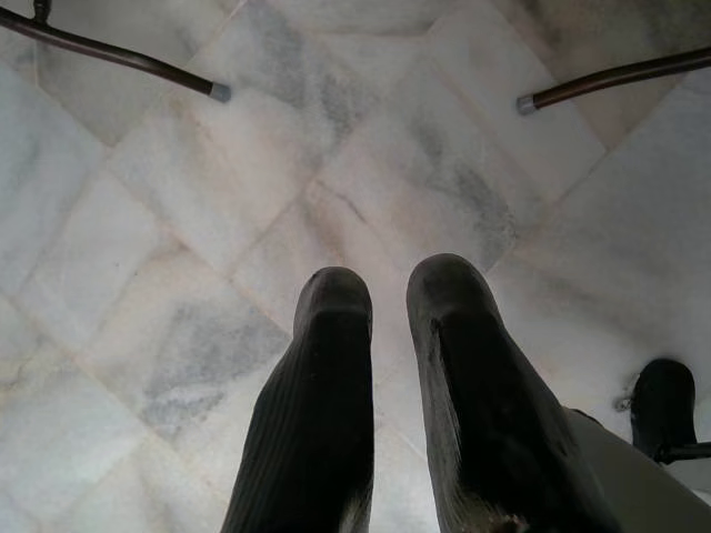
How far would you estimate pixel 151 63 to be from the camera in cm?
61.0

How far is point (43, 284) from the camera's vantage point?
2.345ft

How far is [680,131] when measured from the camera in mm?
625

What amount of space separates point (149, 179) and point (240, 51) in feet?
0.799

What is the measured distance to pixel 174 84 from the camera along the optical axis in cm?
69.9

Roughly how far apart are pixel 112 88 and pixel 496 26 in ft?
1.965

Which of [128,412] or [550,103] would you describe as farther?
[128,412]

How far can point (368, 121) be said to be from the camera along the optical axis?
668mm

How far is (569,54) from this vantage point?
645mm

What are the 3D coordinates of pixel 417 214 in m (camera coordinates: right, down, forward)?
(0.081, -0.079, 0.658)

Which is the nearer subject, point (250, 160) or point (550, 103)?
point (550, 103)

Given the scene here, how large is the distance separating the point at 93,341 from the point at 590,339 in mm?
744

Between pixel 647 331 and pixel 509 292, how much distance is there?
0.192 m

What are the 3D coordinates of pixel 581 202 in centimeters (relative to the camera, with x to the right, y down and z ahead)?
(31.1, -9.4, 63.5)

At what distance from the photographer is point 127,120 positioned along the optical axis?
2.315 ft

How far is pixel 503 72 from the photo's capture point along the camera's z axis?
652mm
